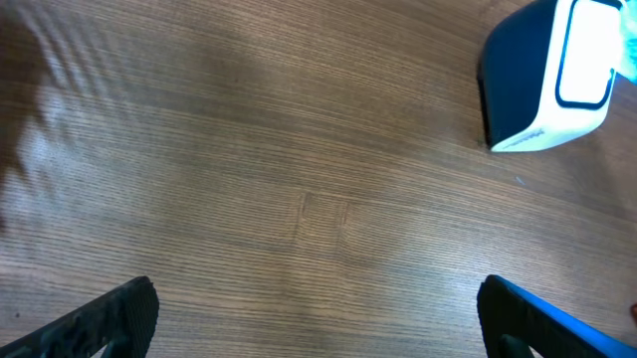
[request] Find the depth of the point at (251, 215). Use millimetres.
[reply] 248mm.
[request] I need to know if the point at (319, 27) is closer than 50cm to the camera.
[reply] Yes.
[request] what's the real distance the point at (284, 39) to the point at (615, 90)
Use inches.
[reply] 15.5in.
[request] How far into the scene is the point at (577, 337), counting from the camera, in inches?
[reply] 2.4in.
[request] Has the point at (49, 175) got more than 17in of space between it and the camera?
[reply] No.
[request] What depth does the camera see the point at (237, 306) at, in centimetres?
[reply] 23.7cm.
